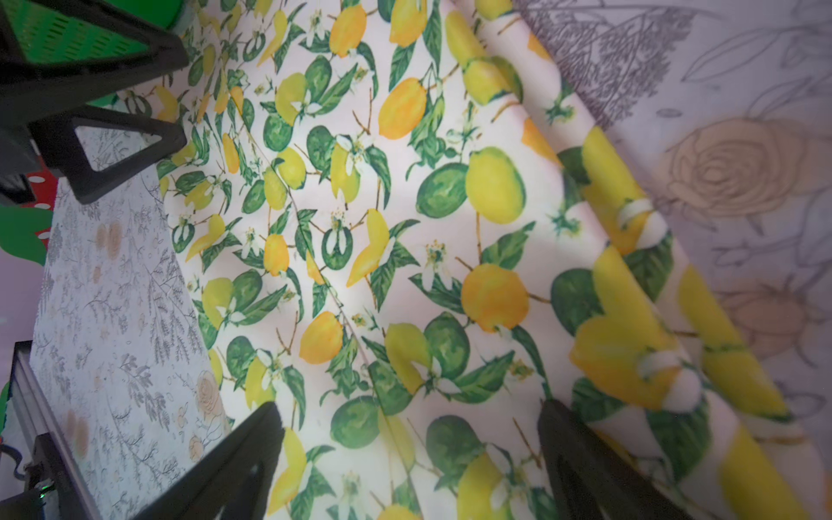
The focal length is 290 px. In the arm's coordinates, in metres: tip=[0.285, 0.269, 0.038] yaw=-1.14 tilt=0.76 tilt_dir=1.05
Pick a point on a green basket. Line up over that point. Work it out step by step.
Green basket: at (76, 38)
Going straight down, the gripper lands at: (434, 399)
Error right in the image ≈ -0.296 m
Error up in the image ≈ 0.234 m
Image right, in the arm's axes = (cos(yaw), sin(yaw)) = (cos(-1.14), sin(-1.14)) = (0.418, -0.909)
Image up, in the arm's axes = (-sin(yaw), cos(yaw)) = (0.909, 0.418)
Move = error right · image right + error up · image up = -0.296 · (0.418, -0.909) + 0.234 · (0.909, 0.418) = (0.089, 0.367) m
New position = tip + move = (0.285, 0.269) + (0.089, 0.367) = (0.374, 0.636) m
Distance to move = √(0.089² + 0.367²) = 0.378 m
Lined up before moving (within 0.02 m)? 0.378 ≥ 0.02, so no
